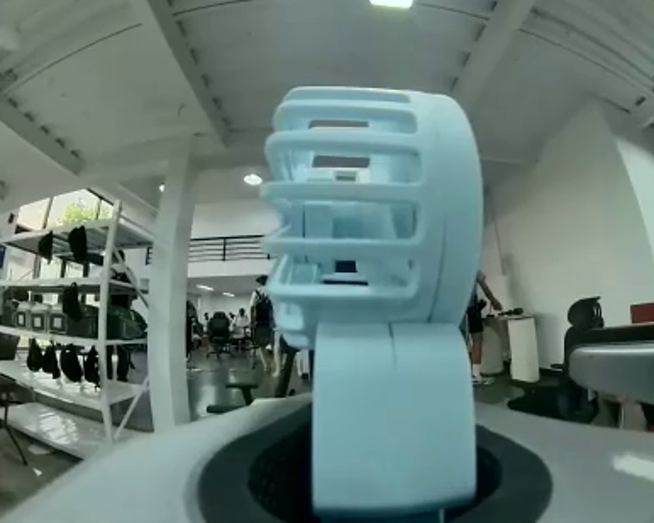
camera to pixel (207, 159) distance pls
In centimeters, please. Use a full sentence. The depth of pixel (207, 159) is 229.5 cm.
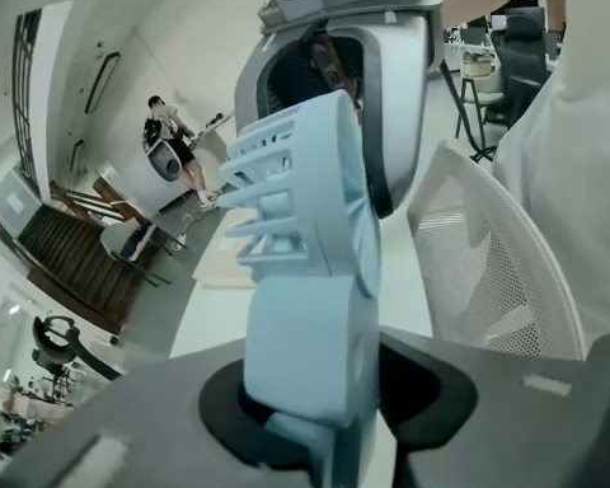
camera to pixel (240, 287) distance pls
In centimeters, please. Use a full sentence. The depth of pixel (240, 287) is 45.3 cm.
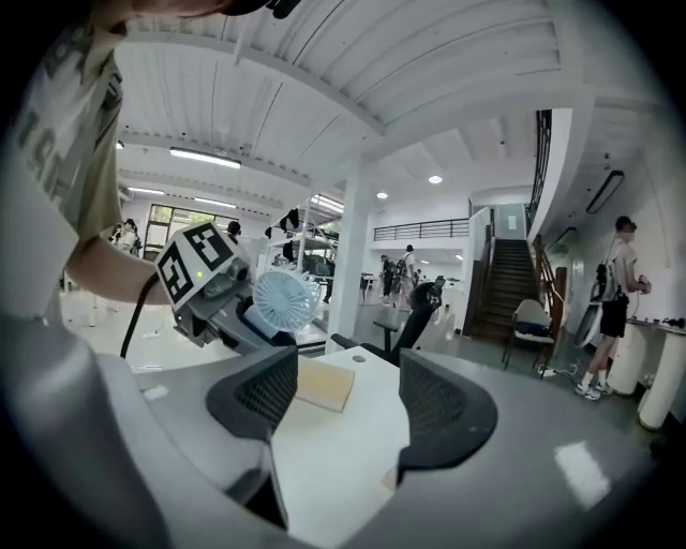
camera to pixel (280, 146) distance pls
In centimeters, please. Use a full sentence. The depth of pixel (280, 146) is 206.5 cm.
